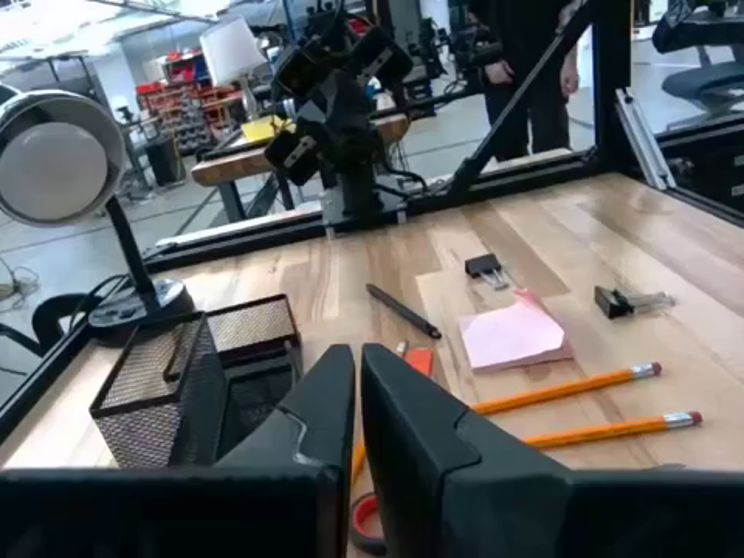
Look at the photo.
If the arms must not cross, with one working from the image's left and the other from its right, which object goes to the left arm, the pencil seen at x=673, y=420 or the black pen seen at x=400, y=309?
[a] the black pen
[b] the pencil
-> [a] the black pen
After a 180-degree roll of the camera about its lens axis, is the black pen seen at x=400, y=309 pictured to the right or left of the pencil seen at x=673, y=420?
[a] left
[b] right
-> [b] right
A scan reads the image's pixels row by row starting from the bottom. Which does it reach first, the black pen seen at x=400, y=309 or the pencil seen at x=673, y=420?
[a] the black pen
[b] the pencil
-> [b] the pencil
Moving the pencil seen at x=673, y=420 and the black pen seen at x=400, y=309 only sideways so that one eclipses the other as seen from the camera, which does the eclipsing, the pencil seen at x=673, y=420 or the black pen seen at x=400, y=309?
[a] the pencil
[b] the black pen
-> [a] the pencil
